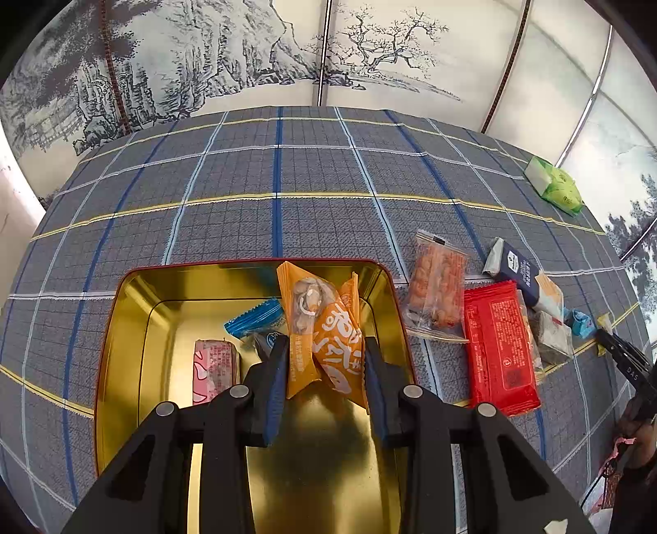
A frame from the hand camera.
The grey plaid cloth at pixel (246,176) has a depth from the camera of 264 mm.
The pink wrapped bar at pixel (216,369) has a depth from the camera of 124 mm.
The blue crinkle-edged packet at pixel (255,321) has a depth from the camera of 148 mm.
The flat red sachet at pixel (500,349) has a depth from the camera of 155 mm.
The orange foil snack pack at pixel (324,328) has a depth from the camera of 110 mm.
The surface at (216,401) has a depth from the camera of 69 mm.
